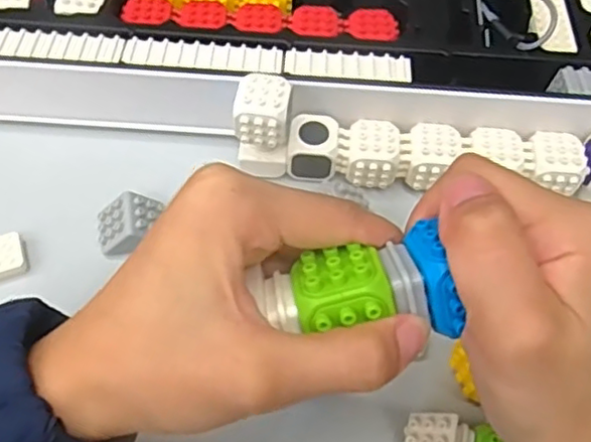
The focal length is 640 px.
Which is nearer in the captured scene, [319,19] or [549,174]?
[549,174]

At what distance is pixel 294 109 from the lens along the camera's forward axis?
39.3 cm

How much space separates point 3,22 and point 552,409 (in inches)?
14.95

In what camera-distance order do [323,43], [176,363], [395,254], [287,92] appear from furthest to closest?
1. [323,43]
2. [287,92]
3. [395,254]
4. [176,363]

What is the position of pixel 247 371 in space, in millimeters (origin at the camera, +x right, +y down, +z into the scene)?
(-13, 41, 180)

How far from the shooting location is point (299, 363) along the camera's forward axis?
0.594 ft

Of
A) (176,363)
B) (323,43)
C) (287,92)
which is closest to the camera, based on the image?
(176,363)

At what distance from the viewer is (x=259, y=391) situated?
179 millimetres

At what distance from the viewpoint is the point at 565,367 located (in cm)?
18.6

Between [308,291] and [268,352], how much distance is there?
0.03m

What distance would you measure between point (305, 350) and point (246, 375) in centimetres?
1.8

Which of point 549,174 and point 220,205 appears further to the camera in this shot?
point 549,174

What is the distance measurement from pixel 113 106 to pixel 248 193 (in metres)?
0.25

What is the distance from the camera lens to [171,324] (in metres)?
0.19

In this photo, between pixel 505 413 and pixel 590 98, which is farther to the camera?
pixel 590 98

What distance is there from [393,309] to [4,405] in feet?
0.39

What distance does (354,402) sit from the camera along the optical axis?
1.127ft

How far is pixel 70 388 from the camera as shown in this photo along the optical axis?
0.649 feet

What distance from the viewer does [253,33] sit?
411 millimetres

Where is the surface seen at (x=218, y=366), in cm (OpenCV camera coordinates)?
(-2.1, 4.1, 18.1)

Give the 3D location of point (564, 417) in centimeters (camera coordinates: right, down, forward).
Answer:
(8.1, 5.9, 19.7)

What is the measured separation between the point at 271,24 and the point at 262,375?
0.975ft

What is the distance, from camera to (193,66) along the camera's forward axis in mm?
390
